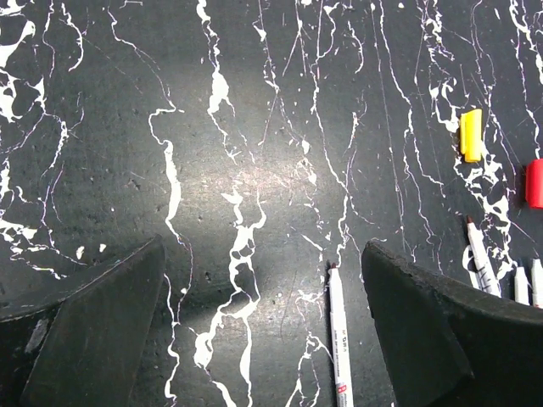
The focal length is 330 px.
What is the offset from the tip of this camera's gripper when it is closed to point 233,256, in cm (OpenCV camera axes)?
(-1.8, 1.3, 6.1)

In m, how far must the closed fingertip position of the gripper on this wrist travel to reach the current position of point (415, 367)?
0.076

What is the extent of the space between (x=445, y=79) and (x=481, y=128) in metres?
0.052

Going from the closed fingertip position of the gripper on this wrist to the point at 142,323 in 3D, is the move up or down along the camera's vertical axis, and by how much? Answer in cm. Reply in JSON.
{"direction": "down", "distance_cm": 2.5}

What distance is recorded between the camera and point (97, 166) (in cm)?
19.2

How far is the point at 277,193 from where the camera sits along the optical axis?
0.221 m

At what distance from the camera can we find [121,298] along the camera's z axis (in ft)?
0.349

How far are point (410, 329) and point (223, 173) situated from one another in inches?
5.73

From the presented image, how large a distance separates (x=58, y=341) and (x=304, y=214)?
17.0cm

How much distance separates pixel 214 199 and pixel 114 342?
4.65 inches

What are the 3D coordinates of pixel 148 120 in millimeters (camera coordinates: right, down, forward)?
(-71, -52, 202)

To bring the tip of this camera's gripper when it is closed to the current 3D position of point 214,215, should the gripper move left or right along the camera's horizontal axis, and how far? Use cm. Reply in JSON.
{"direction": "left", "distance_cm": 3.0}

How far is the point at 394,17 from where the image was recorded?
0.849ft

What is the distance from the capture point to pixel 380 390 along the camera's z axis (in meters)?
0.233

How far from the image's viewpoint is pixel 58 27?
0.626 feet

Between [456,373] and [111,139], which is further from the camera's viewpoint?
[111,139]

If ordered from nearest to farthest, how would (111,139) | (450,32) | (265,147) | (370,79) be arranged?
(111,139)
(265,147)
(370,79)
(450,32)

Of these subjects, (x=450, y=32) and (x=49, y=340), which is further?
(x=450, y=32)

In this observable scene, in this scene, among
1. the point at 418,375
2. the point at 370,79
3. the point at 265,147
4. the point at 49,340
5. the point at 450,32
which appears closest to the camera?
the point at 49,340

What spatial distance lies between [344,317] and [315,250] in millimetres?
49

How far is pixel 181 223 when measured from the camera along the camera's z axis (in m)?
0.203

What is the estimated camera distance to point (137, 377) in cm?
19.0

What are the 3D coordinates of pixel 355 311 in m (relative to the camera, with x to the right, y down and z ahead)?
(0.063, 0.074, 0.232)

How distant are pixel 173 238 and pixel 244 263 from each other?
47 millimetres

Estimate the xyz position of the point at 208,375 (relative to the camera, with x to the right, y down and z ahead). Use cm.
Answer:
(-3.5, 10.3, 20.1)

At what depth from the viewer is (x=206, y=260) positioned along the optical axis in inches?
8.09

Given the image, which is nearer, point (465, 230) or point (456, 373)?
point (456, 373)
